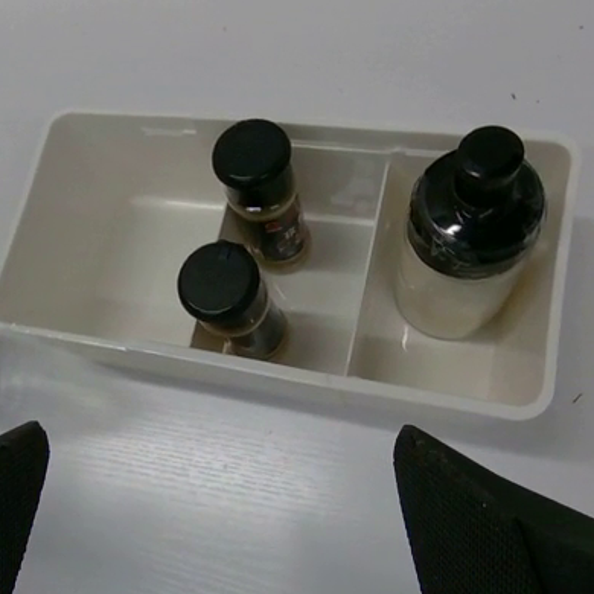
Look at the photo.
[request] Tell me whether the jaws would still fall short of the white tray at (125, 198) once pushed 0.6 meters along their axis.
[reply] no
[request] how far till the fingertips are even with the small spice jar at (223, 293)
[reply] about 12.4 centimeters
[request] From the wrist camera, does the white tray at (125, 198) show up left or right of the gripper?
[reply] left
